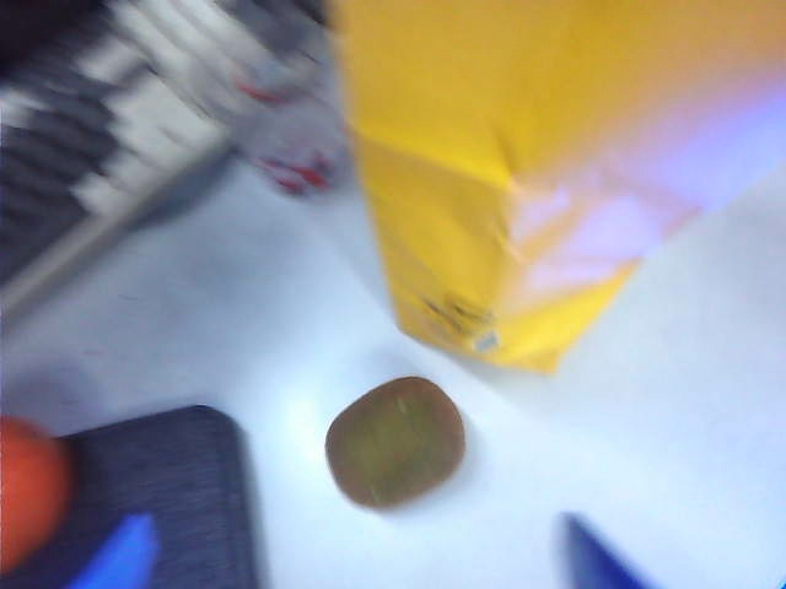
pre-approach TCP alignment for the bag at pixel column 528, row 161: right 0.038 m, up 0.043 m
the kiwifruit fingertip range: 0.183 m
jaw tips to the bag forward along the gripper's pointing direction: 0.065 m
